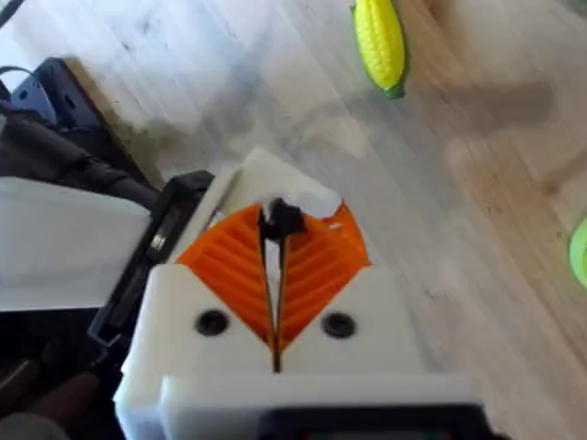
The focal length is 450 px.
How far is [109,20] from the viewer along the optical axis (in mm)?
409

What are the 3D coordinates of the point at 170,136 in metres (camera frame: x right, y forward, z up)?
(-0.117, 0.420, 0.080)

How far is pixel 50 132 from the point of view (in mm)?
261

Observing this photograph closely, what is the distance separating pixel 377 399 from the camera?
0.10 m

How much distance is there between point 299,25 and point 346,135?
0.10m

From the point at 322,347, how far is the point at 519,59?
1.123ft

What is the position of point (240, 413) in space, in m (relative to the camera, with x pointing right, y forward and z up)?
(-0.011, 0.094, -0.041)

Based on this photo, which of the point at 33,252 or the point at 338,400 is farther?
the point at 33,252

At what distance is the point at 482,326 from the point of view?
0.41m

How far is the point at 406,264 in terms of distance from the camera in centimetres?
41.0

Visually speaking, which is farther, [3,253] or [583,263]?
[583,263]

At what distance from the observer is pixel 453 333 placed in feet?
1.36

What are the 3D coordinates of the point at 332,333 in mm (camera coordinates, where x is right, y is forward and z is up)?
(11, 127, -32)

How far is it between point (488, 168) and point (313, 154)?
5.78 inches

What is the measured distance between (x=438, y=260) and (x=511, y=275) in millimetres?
61

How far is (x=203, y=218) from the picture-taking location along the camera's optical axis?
22.5cm

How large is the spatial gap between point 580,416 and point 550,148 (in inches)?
9.34

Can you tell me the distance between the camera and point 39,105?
1.409 ft

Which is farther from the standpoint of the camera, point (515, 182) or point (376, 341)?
point (515, 182)

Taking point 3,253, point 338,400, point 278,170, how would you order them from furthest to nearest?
point 278,170
point 3,253
point 338,400

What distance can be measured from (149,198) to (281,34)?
8.26 inches

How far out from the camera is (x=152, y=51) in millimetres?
408

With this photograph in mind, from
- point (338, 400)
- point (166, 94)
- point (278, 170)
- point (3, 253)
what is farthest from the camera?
point (166, 94)
